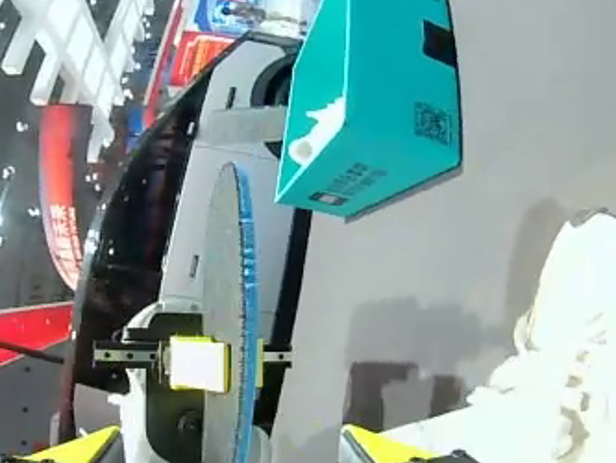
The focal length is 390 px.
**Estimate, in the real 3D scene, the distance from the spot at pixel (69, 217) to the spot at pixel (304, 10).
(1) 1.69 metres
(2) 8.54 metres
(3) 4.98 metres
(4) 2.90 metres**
(3)

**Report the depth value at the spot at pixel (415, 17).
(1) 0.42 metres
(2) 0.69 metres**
(1)

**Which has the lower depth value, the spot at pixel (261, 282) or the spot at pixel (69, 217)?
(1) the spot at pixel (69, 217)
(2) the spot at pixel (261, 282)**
(2)

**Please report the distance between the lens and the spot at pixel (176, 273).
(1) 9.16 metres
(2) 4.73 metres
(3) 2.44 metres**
(3)

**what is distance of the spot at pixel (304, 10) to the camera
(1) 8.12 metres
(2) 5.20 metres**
(2)

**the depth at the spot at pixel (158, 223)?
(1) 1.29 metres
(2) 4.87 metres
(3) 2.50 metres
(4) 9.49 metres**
(3)

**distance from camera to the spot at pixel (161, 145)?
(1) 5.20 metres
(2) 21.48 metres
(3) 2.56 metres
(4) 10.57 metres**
(3)

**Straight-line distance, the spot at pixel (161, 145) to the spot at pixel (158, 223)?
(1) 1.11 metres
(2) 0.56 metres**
(2)

